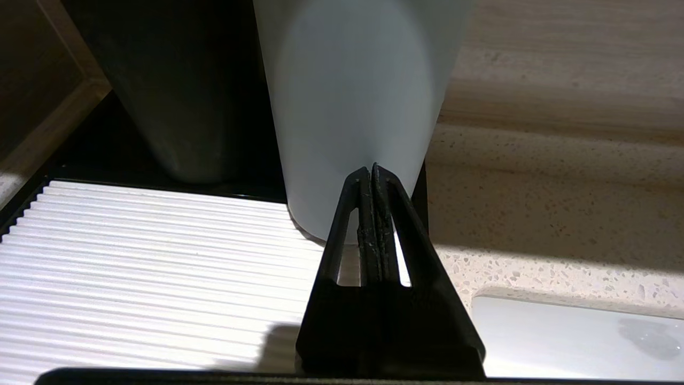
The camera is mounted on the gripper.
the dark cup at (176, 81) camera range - 14cm
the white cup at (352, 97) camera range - 11cm
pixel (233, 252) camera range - 16cm
